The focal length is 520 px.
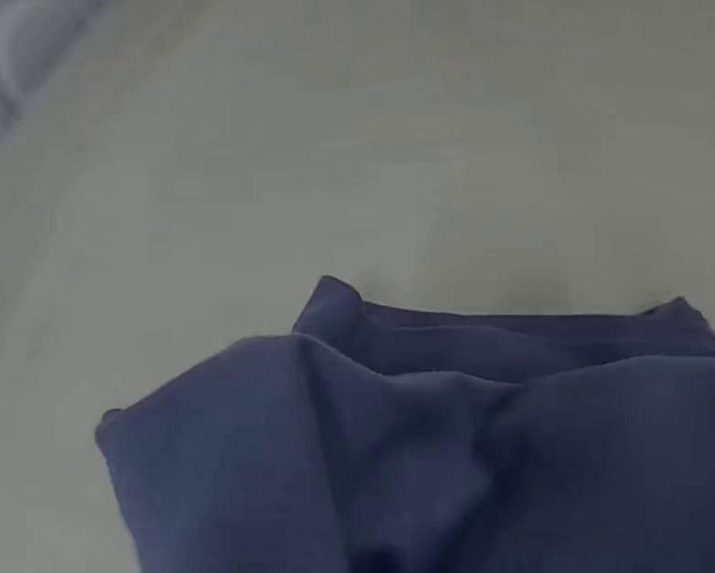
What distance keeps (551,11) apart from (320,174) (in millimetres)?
163

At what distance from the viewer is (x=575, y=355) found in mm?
154

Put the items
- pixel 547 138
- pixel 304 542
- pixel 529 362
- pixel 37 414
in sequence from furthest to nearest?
pixel 37 414 → pixel 547 138 → pixel 529 362 → pixel 304 542

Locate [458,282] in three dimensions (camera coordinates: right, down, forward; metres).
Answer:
(0.036, -0.002, 0.188)

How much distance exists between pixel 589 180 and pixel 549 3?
14.3cm

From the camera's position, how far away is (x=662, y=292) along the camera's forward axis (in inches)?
6.26

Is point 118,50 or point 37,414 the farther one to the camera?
point 118,50

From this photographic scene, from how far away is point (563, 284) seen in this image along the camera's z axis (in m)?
0.173

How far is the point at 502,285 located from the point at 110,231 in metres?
0.227

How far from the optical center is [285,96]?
294mm

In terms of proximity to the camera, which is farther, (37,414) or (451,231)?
(37,414)

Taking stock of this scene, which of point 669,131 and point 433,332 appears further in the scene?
point 669,131

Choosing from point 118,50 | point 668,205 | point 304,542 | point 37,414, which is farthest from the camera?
point 118,50

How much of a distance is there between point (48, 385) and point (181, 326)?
0.093m

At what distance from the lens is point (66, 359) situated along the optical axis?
0.813 feet

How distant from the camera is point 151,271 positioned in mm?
255

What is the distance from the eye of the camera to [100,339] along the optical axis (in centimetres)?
24.4

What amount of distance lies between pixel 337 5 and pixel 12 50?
0.602m

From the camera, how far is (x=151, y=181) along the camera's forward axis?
30.0 cm

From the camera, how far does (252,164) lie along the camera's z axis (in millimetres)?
269

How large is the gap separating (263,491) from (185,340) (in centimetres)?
14.3

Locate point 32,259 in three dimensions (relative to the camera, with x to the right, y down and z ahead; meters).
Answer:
(-0.220, -0.028, 0.318)

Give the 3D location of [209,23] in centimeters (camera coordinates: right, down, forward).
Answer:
(-11.7, -23.1, 41.2)
